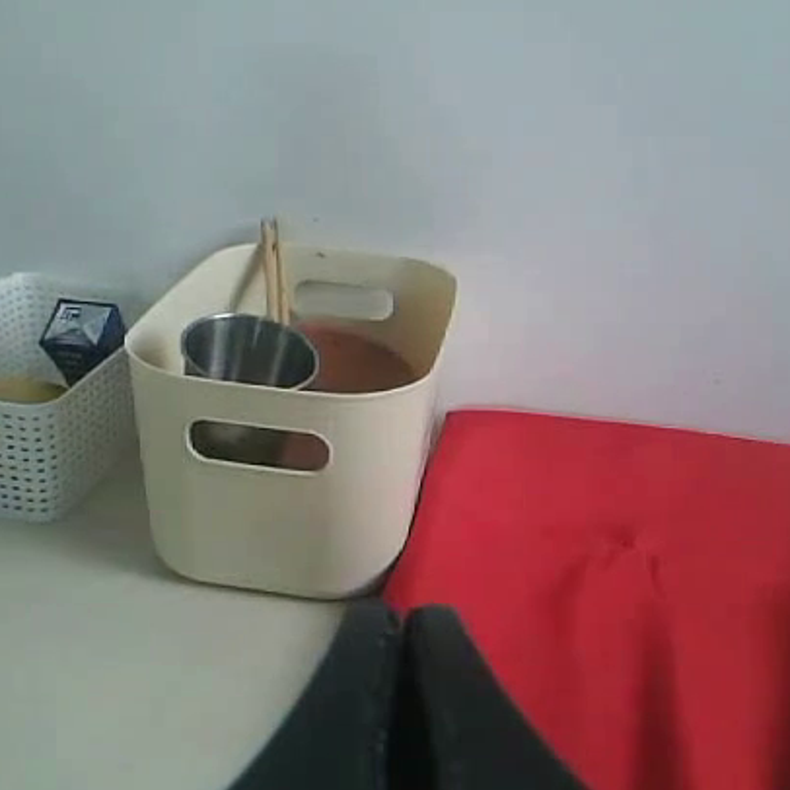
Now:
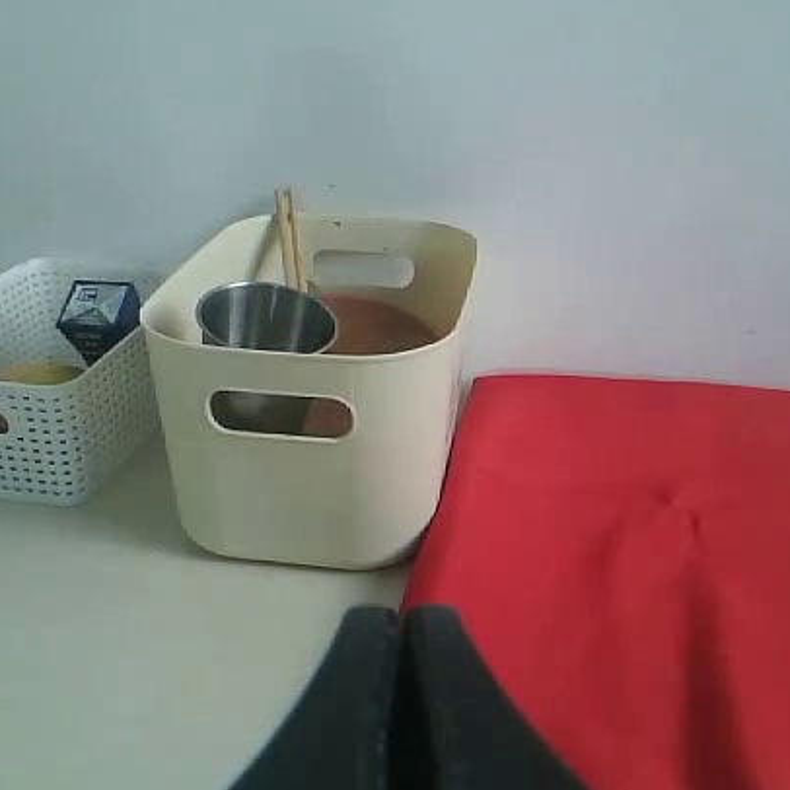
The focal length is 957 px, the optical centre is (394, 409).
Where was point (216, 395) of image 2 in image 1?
[196, 425]
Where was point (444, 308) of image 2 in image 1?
[422, 345]
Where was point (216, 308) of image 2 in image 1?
[200, 339]
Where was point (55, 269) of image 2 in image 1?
[39, 284]
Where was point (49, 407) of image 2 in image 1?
[29, 426]
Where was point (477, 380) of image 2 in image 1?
[450, 414]
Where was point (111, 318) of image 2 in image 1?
[94, 339]
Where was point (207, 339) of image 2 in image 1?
[189, 369]
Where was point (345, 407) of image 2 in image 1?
[322, 442]
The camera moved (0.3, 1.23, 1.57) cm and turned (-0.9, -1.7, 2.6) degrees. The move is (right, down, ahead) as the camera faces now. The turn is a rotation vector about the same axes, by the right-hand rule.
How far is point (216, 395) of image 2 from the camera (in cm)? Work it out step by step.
In image 1: (196, 425)
Lens distortion: small
Without the rotation = (196, 425) rotated by (0.9, 1.7, -2.6) degrees = (226, 418)
Parallax in y = 418 - 395 = 23 px
Pixels from centre = 418 - 409 = 9 px
Depth = (focal length * move down - pixels from centre * move ahead) / parallax = (957 * 1.23 - 9 * 1.57) / 23 = (1177.11 - 14.13) / 23 = 1162.98 / 23 = 50.6 cm
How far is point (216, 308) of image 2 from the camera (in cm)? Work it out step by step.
In image 1: (200, 339)
Lens distortion: small
Without the rotation = (200, 339) rotated by (0.9, 1.7, -2.6) degrees = (226, 333)
Parallax in y = 333 - 308 = 25 px
Pixels from centre = 333 - 409 = -76 px
Depth = (focal length * move down - pixels from centre * move ahead) / parallax = (957 * 1.23 - (-76) * 1.57) / 25 = (1177.11 - (-119.32)) / 25 = 1296.43 / 25 = 51.9 cm
